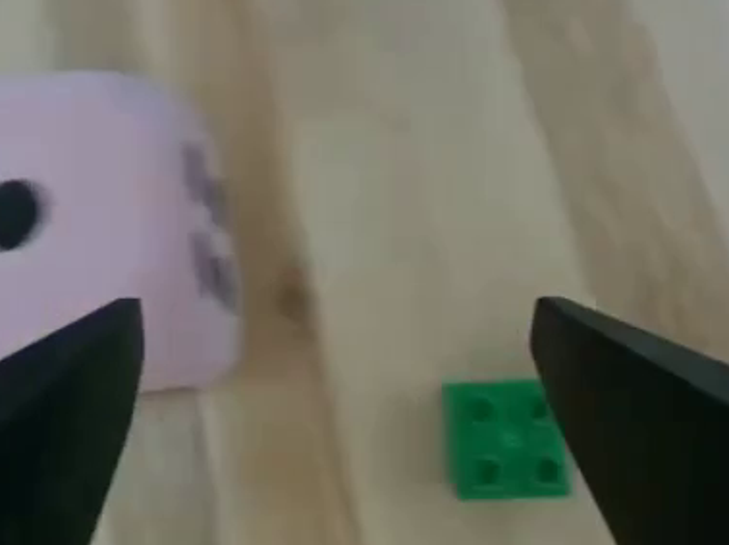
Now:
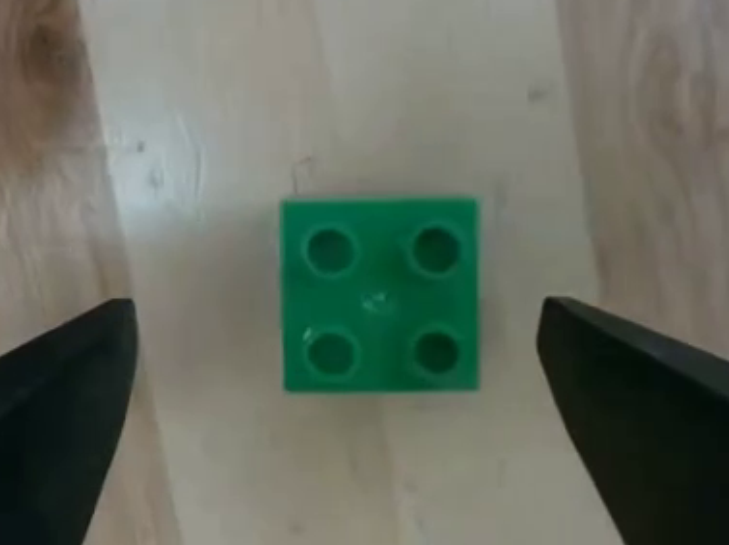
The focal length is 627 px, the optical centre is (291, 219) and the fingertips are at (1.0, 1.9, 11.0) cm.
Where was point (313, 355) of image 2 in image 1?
[475, 472]
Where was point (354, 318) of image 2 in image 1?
[499, 449]
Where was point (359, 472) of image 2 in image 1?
out of view
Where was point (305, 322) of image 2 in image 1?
[469, 452]
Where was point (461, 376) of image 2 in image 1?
[560, 486]
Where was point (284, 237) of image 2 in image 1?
[448, 404]
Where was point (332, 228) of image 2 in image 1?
[480, 397]
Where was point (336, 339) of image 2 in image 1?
[488, 463]
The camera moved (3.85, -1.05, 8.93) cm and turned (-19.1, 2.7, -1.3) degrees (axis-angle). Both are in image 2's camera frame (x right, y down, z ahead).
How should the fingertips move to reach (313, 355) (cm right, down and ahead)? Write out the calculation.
Same point in image 1: (475, 472)
Lens distortion: small
Corrected for the turn = (475, 472) rotated by (19.1, -2.7, 1.3) degrees = (428, 252)
Shift in x = 428 - 313 = 115 px
Pixels from centre = 428 - 291 = 137 px
Depth = (focal length · move right - pixels from centre · move ahead) / shift = (627 · 3.85 - 137 · 8.93) / 115 = (2413.95 - 1223.41) / 115 = 1190.54 / 115 = 10.4 cm
Right of the camera = (x - centre x) · depth / focal length = (313 - 291) · 10.4 / 627 = 0.4 cm
Down from the camera = (y - centre y) · depth / focal length = (355 - 219) · 10.4 / 627 = 2.3 cm
Offset = (right, down, depth) - fingertips = (0.4, 2.3, 10.4) - (1.0, 1.9, 11.0) = (-0.6, 0.4, -0.6) cm
Between the fingers? yes
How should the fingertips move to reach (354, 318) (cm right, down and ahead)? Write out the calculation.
Same point in image 1: (499, 449)
Lens distortion: small
Corrected for the turn = (499, 449) rotated by (19.1, -2.7, 1.3) degrees = (452, 233)
Shift in x = 452 - 354 = 98 px
Pixels from centre = 452 - 291 = 161 px
Depth = (focal length · move right - pixels from centre · move ahead) / shift = (627 · 3.85 - 161 · 8.93) / 98 = (2413.95 - 1437.73) / 98 = 976.22 / 98 = 10.0 cm
Right of the camera = (x - centre x) · depth / focal length = (354 - 291) · 10.0 / 627 = 1.0 cm
Down from the camera = (y - centre y) · depth / focal length = (318 - 219) · 10.0 / 627 = 1.6 cm
Offset = (right, down, depth) - fingertips = (1.0, 1.6, 10.0) - (1.0, 1.9, 11.0) = (0.0, -0.3, -1.0) cm
Between the fingers? yes
